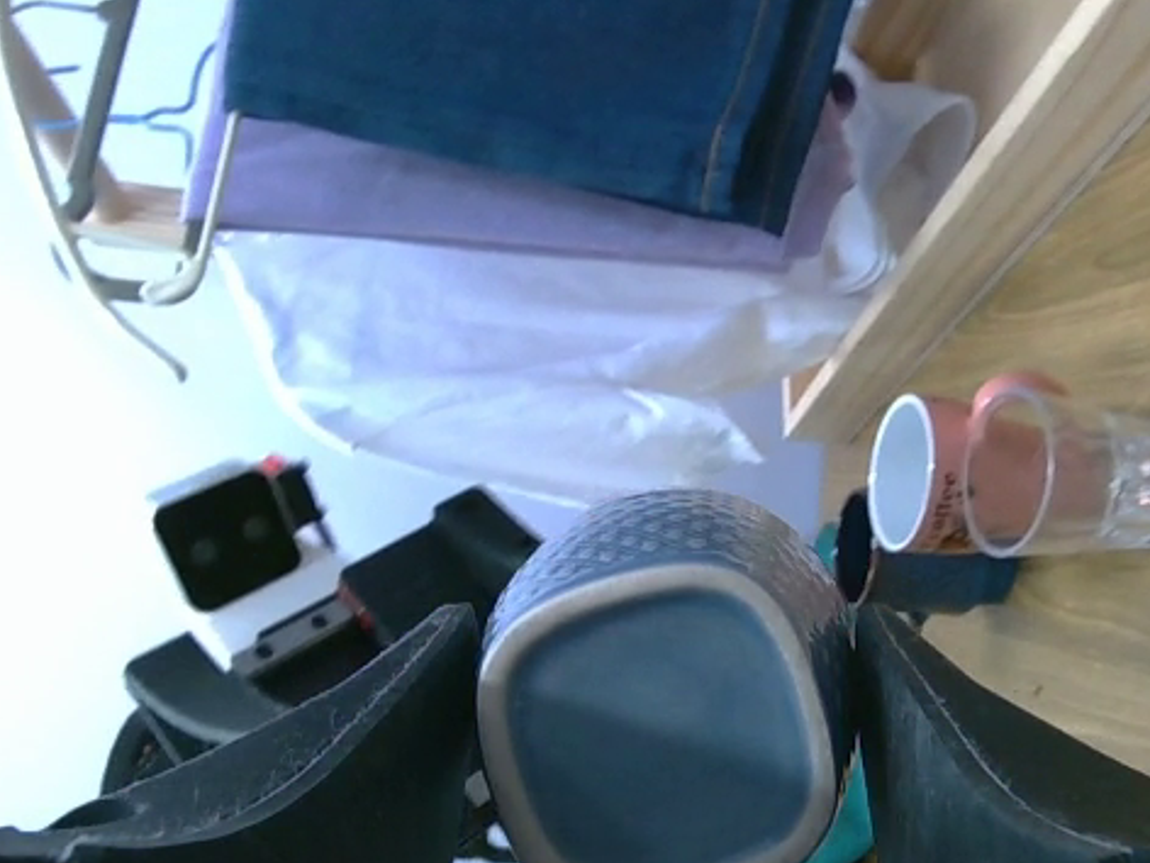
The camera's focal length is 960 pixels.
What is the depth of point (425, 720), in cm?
11.1
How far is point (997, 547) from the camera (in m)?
0.362
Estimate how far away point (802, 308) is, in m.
0.629
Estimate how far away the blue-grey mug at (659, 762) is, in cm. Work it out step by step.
Actual size: about 4.5 cm
Endpoints: (484, 742), (840, 783)
Size in pixels = sqrt((840 - 484)^2 + (783 - 742)^2) = 358 px
Depth = focal length * actual size / size in pixels = 960 * 4.5 / 358 = 12.1 cm
